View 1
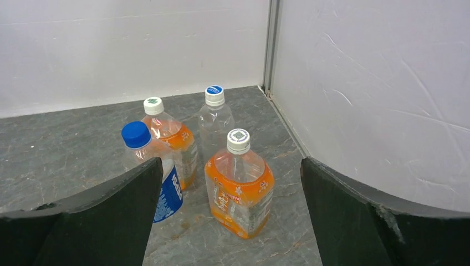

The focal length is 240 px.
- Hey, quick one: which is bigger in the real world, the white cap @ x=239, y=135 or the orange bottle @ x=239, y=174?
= orange bottle
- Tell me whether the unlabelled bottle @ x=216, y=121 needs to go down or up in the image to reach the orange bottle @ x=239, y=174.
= down
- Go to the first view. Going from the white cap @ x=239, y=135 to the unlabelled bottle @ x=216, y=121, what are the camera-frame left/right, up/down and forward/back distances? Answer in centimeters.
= 3.5 left, 2.2 up and 8.7 forward
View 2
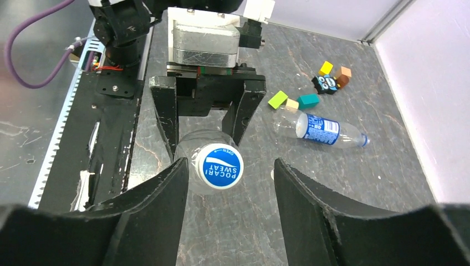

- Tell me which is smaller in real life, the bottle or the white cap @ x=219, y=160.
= white cap
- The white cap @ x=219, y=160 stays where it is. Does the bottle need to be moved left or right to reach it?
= left
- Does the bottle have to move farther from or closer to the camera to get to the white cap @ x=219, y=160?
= closer
